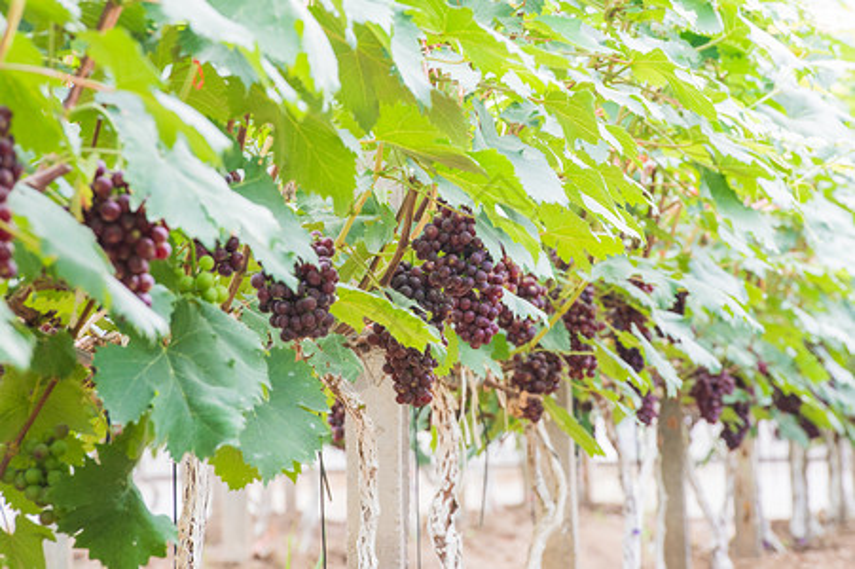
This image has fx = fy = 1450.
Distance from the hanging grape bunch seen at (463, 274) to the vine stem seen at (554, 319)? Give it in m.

0.52 meters

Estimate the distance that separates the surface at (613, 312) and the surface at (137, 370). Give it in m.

1.37 meters

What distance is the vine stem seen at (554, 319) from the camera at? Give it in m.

2.19 meters

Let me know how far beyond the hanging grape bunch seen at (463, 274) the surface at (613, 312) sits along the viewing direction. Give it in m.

0.87 meters

